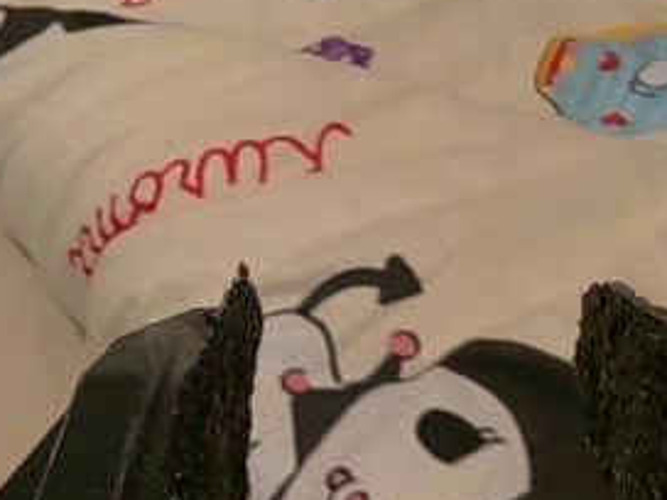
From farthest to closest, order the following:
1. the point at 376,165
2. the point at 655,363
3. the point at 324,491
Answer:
the point at 376,165 > the point at 324,491 > the point at 655,363

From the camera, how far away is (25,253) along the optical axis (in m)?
0.530

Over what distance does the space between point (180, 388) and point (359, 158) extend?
36.7cm

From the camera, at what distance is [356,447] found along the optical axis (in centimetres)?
33.6

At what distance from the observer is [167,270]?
1.360 ft

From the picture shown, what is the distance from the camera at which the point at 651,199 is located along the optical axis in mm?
429

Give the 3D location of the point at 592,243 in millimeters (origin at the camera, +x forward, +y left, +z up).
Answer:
(403, -103, 2)

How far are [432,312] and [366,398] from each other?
44mm

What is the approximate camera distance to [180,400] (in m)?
0.079

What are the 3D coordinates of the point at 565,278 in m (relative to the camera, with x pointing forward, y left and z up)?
(0.386, -0.088, -0.011)

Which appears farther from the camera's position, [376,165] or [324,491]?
[376,165]

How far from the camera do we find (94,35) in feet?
1.715

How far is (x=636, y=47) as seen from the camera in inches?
24.59

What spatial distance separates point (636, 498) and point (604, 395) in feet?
0.052

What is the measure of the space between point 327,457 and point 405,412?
30 mm

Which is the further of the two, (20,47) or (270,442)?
(20,47)

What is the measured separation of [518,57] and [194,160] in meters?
0.259

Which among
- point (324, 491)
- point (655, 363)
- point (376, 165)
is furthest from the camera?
point (376, 165)

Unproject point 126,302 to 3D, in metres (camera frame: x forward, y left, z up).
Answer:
(0.427, 0.089, -0.023)

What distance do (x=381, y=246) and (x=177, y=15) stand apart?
33.8 cm

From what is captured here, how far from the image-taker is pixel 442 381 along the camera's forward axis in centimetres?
34.7

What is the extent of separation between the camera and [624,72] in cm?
60.3

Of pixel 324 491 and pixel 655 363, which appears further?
pixel 324 491
